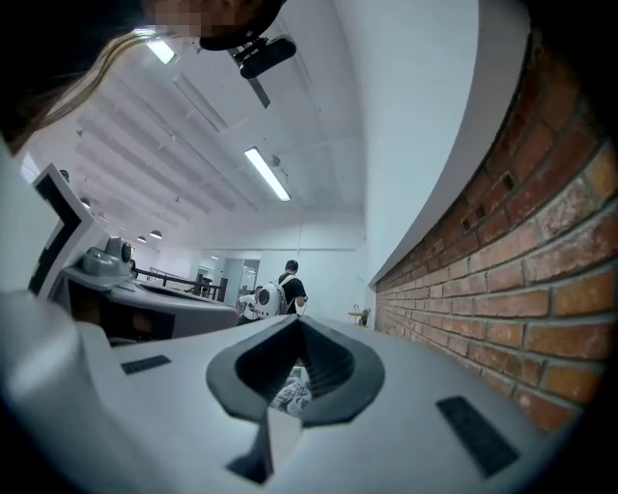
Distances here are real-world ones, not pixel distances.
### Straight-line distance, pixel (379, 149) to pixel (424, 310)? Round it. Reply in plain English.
Straight-line distance, pixel (379, 149) to pixel (424, 310): 1.0 metres.

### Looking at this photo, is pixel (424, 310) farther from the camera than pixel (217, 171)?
No

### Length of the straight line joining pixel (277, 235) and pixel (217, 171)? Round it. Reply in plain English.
A string stretched from pixel (277, 235) to pixel (217, 171) would measure 2.0 metres.

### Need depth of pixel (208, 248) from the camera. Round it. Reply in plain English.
The range from the camera to pixel (208, 248) is 4.1 metres.

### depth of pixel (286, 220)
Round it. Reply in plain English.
Pixel (286, 220) has a depth from the camera of 3.6 metres.

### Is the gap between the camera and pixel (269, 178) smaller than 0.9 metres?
No

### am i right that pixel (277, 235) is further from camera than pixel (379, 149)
Yes

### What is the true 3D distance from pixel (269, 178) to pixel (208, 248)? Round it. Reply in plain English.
Measured point to point, pixel (269, 178) and pixel (208, 248) are 3.3 metres apart.

